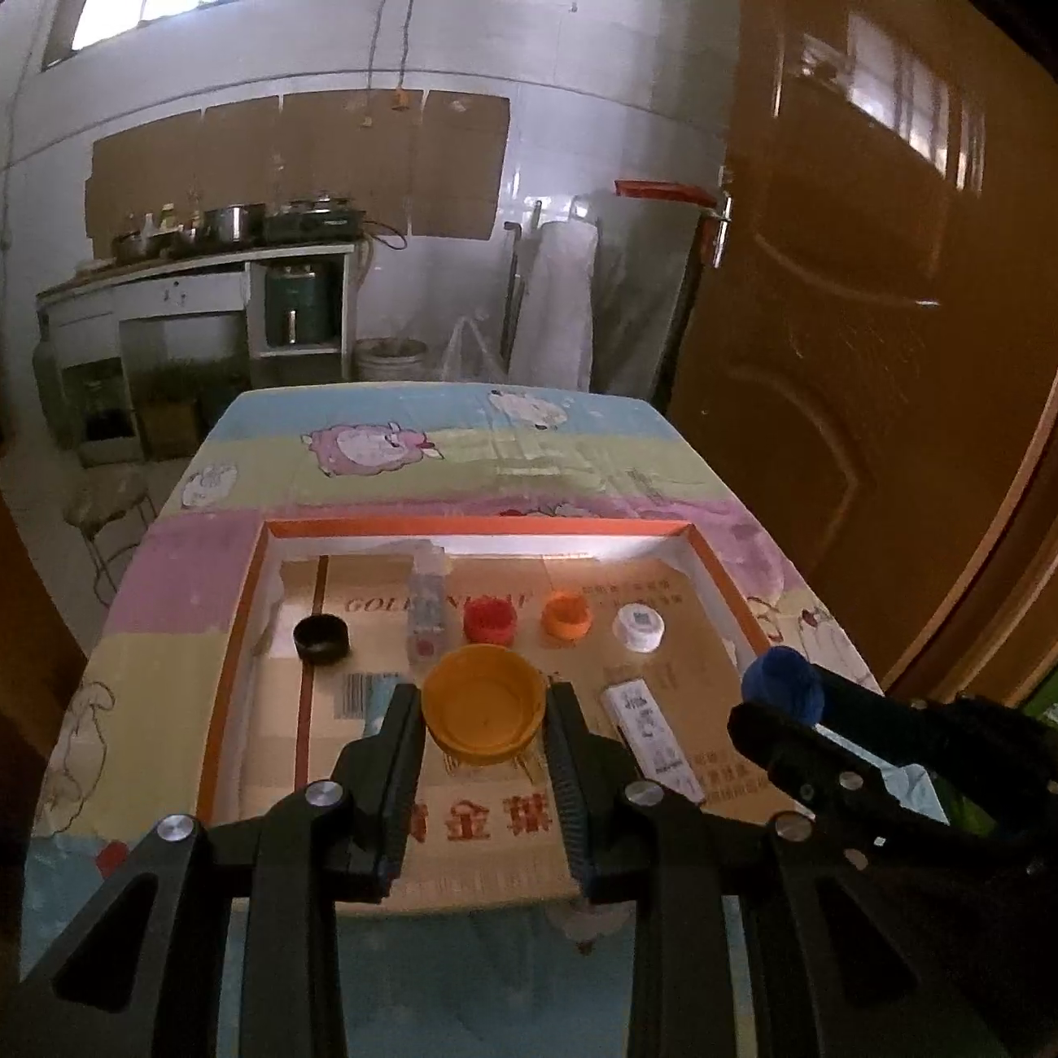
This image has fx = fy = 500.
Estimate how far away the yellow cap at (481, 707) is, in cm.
12.4
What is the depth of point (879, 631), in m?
0.508
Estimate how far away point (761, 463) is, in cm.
78.2
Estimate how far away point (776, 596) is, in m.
0.346
